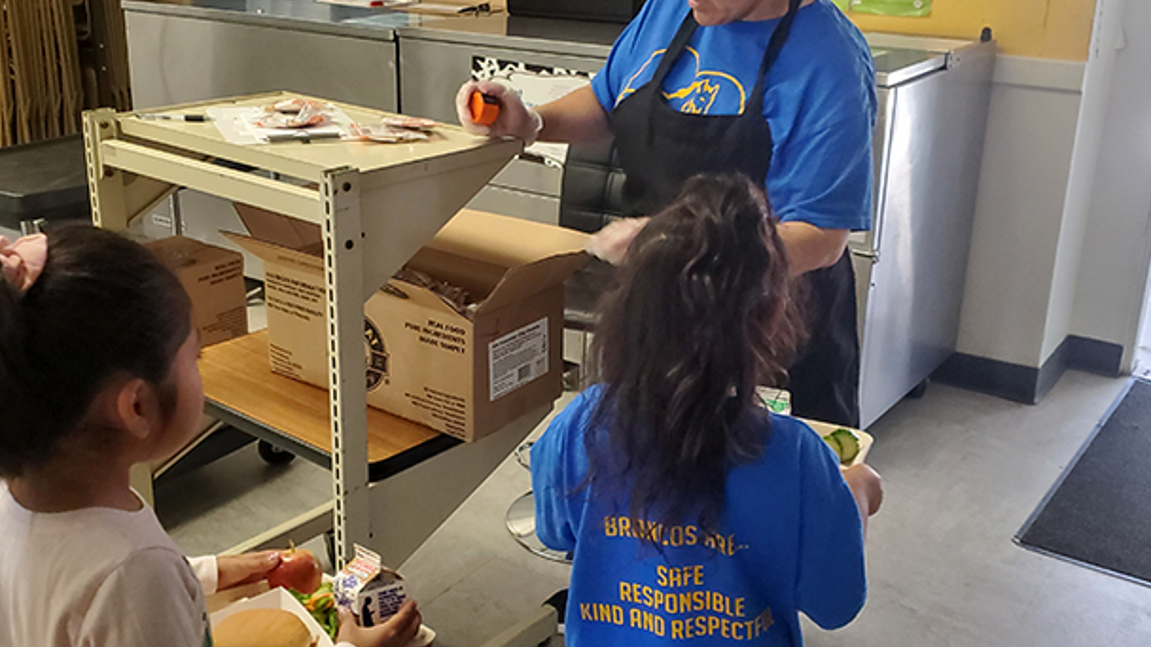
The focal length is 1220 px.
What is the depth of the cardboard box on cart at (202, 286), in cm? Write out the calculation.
Opposite edges: (179, 235), (233, 339)
True size ≈ 21.1 cm
Apparent size = √((233 − 179)² + (339 − 235)²) = 117 px
Distance = focal length × true size / apparent size = 1220 × 21.1 / 117 = 220.0 cm
